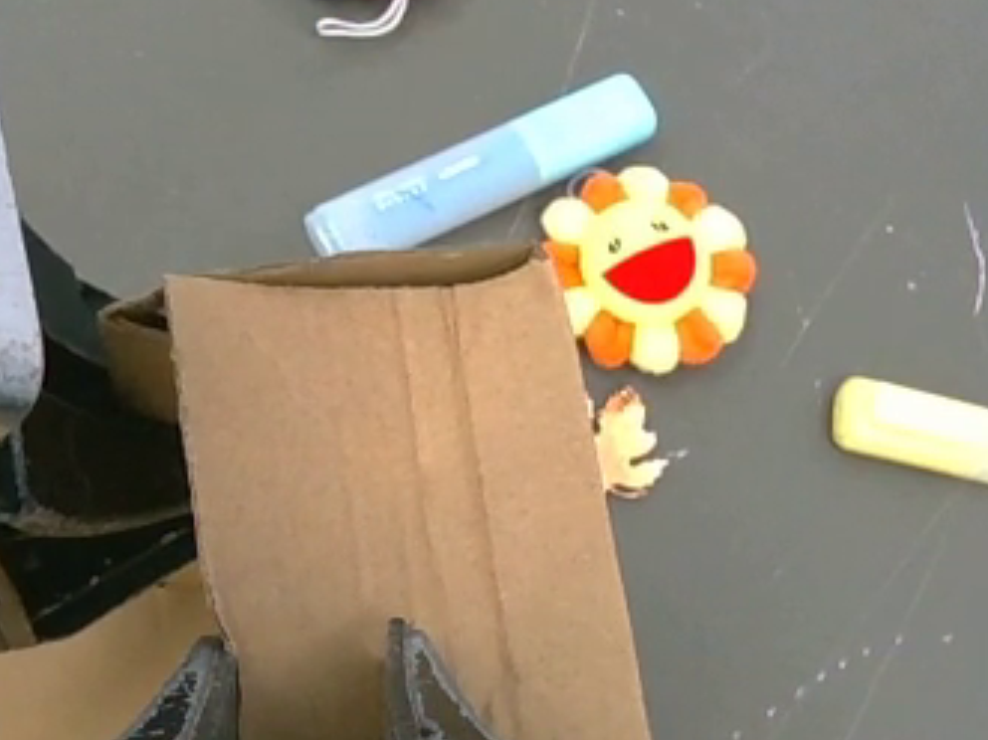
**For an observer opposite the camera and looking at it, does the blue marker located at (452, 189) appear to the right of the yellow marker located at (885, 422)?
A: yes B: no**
A

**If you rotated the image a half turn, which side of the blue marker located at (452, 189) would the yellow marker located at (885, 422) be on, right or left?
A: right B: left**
B

